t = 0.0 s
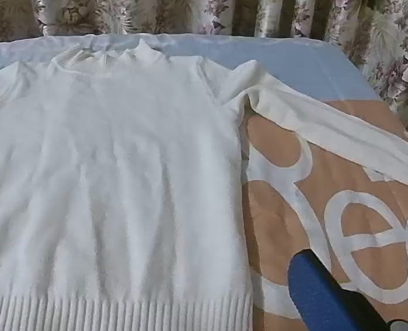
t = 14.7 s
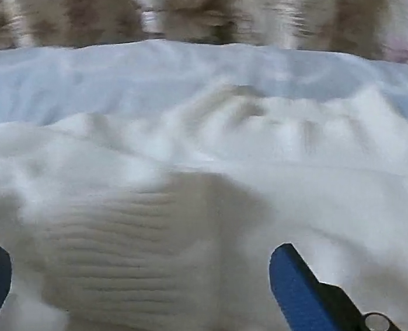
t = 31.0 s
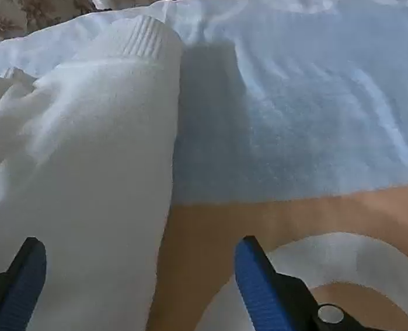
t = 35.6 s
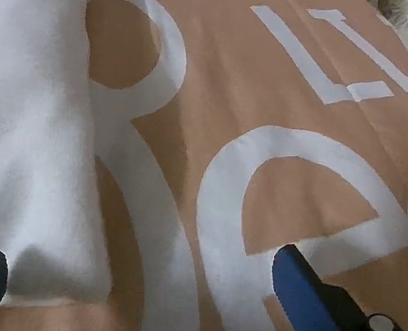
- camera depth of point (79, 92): 13.9 centimetres.
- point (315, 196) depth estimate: 16.6 centimetres.
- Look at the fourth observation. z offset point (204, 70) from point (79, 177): 9.0 centimetres.
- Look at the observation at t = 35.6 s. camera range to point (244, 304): 13.4 centimetres.
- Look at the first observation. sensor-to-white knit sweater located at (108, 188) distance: 37.9 centimetres.
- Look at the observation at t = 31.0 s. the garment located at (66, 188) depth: 17.3 centimetres.
